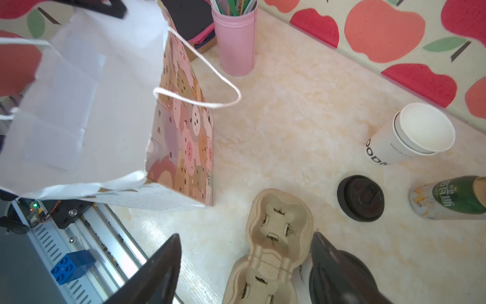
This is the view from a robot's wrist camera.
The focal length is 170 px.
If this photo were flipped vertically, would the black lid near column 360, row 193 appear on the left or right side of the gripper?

right

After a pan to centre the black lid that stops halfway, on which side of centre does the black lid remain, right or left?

right

